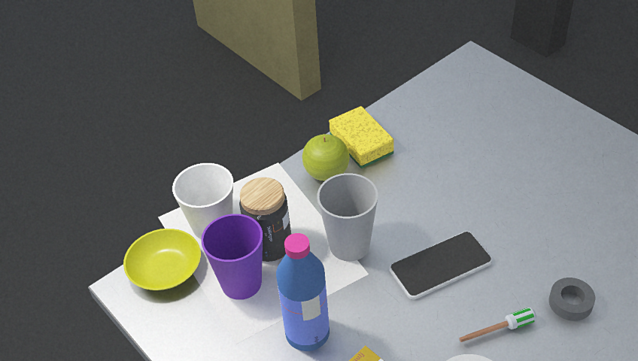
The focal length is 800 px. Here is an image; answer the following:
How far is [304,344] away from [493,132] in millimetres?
519

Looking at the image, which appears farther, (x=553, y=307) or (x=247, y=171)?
(x=247, y=171)

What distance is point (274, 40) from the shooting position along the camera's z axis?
250.1cm

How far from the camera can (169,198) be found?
2318 millimetres

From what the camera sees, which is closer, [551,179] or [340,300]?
[340,300]

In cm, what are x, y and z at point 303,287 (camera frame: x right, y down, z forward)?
(-1.9, 13.2, 98.3)

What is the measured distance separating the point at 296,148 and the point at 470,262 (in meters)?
1.32

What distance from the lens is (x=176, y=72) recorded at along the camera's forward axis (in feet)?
8.91

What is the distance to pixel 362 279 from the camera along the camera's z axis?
1161 millimetres

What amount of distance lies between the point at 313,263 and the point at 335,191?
204mm

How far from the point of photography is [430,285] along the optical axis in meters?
1.14

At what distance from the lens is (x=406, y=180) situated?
1291 mm

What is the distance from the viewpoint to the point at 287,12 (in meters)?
2.36

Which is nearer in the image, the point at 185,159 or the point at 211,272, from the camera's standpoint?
the point at 211,272

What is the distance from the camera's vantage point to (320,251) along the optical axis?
3.937ft

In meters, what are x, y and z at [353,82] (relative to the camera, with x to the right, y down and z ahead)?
(0.112, -0.322, 2.630)

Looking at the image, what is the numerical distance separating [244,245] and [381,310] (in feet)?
0.70
